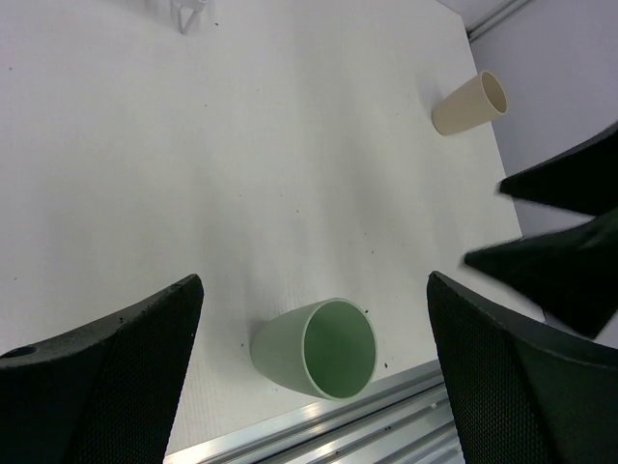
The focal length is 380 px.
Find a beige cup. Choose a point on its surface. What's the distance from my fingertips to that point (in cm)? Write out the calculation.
Where the fingertips would meet: pixel (310, 281), depth: about 14.9 cm
Beige cup: pixel (479, 101), depth: about 59.1 cm
Forward = object depth - fingertip depth = 59.1 - 14.9 = 44.2 cm
Right of the fingertips: about 26.1 cm
Down from the fingertips: about -22.7 cm
Straight-line distance = sqrt(forward^2 + right^2 + down^2) = sqrt(44.2^2 + 26.1^2 + (-22.7)^2) = 56.1 cm
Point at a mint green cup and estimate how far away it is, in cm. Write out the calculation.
Pixel: (316, 350)
Edge pixels: (262, 373), (374, 336)
Size in the image = sqrt((374 - 262)^2 + (373 - 336)^2) = 118 px
Actual size: about 10.5 cm
Depth = focal length * actual size / size in the image = 380 * 10.5 / 118 = 33.8 cm
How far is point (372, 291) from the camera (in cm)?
47.5
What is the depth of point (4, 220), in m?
0.27
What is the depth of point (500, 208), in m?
0.74
